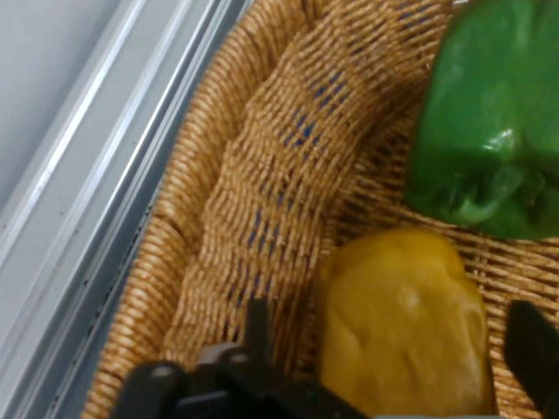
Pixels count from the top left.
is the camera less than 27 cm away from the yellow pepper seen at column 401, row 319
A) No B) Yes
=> B
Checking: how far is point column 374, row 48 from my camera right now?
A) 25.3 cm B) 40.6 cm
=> A
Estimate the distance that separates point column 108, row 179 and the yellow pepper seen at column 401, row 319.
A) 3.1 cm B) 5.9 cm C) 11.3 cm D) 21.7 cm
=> D
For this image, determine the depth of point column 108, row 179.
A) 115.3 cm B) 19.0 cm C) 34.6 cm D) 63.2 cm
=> C
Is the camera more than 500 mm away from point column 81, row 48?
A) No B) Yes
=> A
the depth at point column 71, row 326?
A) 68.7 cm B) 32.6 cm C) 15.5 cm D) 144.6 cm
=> B
